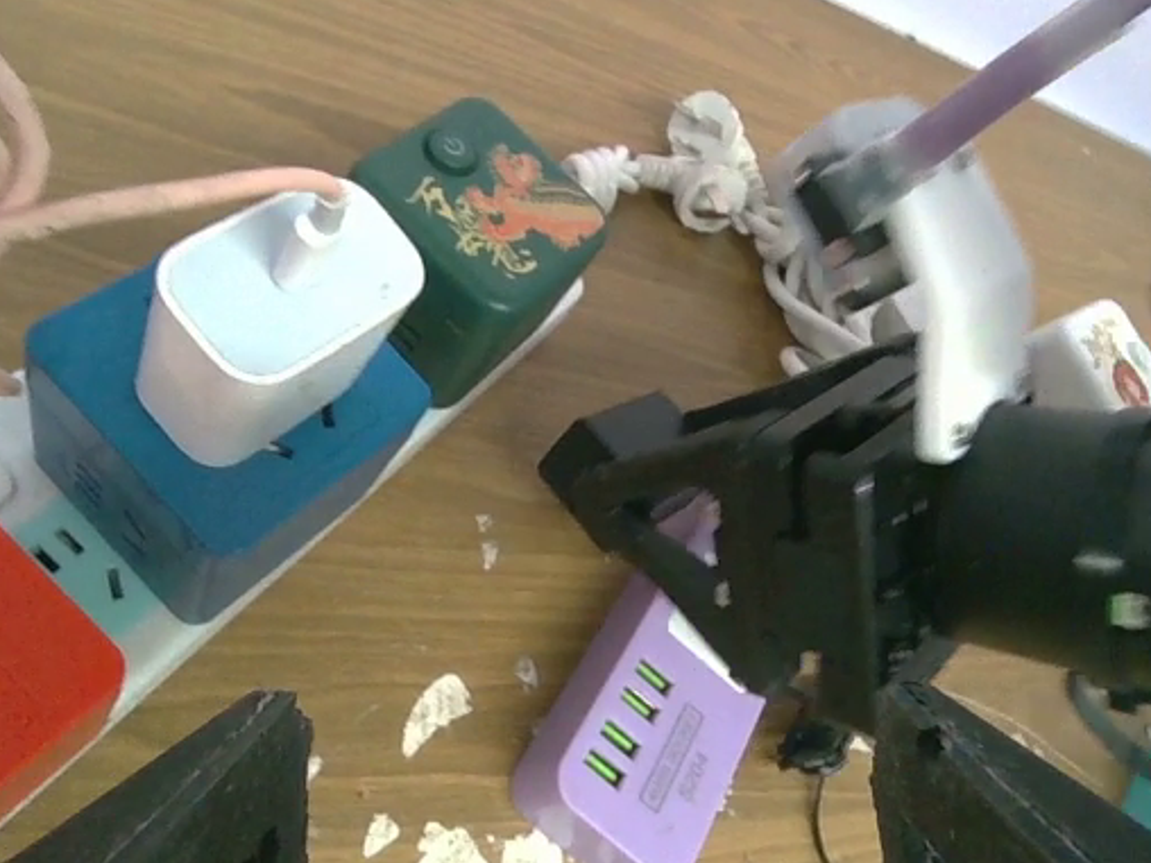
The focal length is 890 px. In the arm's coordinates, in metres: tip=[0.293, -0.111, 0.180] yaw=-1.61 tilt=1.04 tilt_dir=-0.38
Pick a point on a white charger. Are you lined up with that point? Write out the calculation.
White charger: pixel (277, 302)
Going straight down, the gripper lands at: (267, 844)
Error right in the image ~ -0.036 m
Error up in the image ~ 0.070 m
Image right, in the arm's axes = (cos(yaw), sin(yaw)) = (cos(-1.61), sin(-1.61)) = (-0.039, -0.999)
Image up, in the arm's axes = (-sin(yaw), cos(yaw)) = (0.999, -0.039)
Move = error right * image right + error up * image up = -0.036 * (-0.039, -0.999) + 0.070 * (0.999, -0.039) = (0.071, 0.033) m
Target = tip + move = (0.293, -0.111) + (0.071, 0.033) = (0.364, -0.078) m
Distance to move = sqrt(0.071**2 + 0.033**2) = 0.078 m
Lined up (within 0.02 m)? 0.078 >= 0.02, so no
